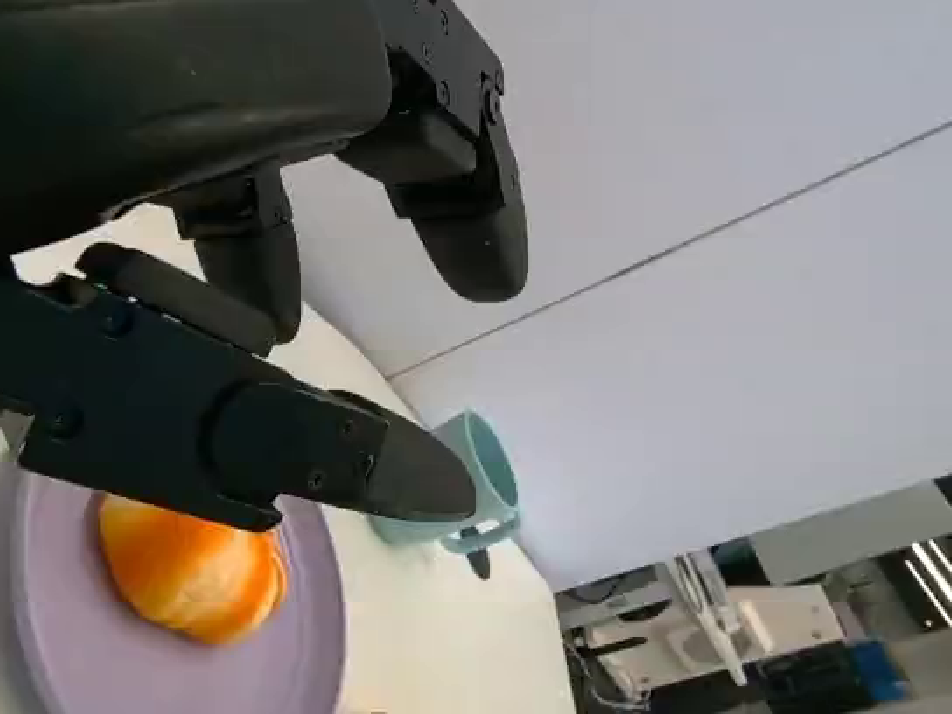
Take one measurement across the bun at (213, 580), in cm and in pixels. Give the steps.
Real size ≈ 8.1 cm
Endpoints: (102, 557), (282, 595)
Size in pixels = √((282 - 102)² + (595 - 557)²) = 184 px
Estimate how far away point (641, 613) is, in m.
2.111
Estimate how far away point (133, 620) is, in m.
0.284
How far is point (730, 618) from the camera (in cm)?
159.4
